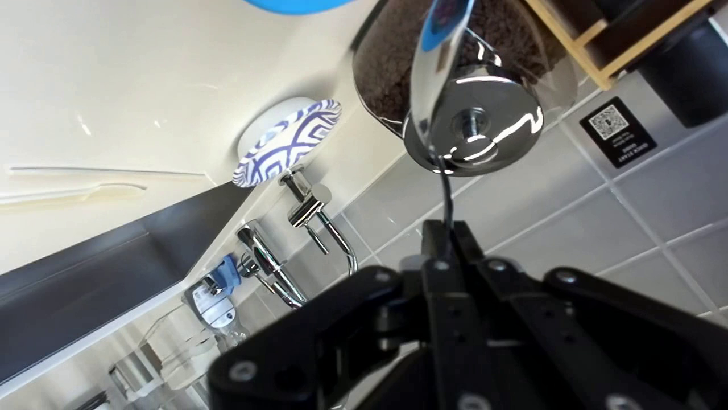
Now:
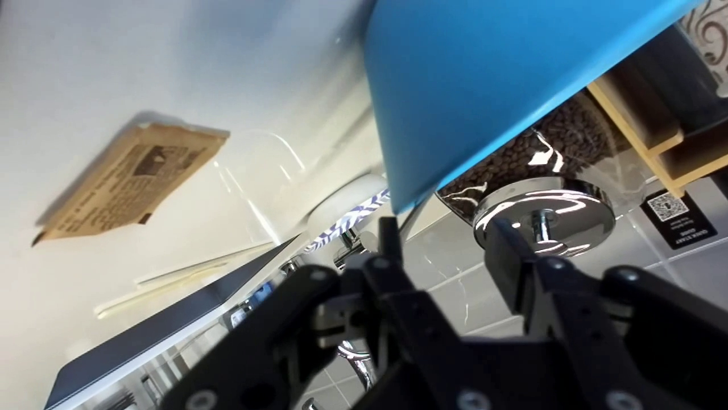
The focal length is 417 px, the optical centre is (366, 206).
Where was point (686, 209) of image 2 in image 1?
[626, 124]
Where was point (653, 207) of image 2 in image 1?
[594, 126]
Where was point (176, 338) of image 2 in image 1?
[131, 318]
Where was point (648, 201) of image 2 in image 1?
[589, 120]
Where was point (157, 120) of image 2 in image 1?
out of view
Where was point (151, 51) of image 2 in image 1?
out of view
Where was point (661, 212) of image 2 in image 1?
[603, 129]
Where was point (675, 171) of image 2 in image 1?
[602, 63]
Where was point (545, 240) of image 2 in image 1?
[473, 138]
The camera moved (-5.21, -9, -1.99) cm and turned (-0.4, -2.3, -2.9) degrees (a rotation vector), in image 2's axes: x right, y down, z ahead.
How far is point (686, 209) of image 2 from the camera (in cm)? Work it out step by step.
Same point in image 1: (626, 124)
Lens distortion: small
With the camera's turn undone = (626, 124) rotated by (0.4, 2.3, 2.9) degrees = (654, 133)
Disparity in y = 133 - 209 = -76 px
Pixels from centre = 133 - 206 = -73 px
Depth = (focal length · move down - pixels from centre · move ahead) / disparity = (417 · (-9) - (-73) · (-1.99)) / (-76) = (-3753 - 145.27) / (-76) = -3898.27 / (-76) = 51.3 cm
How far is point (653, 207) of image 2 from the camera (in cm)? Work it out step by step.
Same point in image 1: (594, 126)
Lens distortion: small
With the camera's turn undone = (594, 126) rotated by (0.4, 2.3, 2.9) degrees = (621, 133)
Disparity in y = 133 - 207 = -74 px
Pixels from centre = 133 - 206 = -73 px
Depth = (focal length · move down - pixels from centre · move ahead) / disparity = (417 · (-9) - (-73) · (-1.99)) / (-74) = (-3753 - 145.27) / (-74) = -3898.27 / (-74) = 52.7 cm
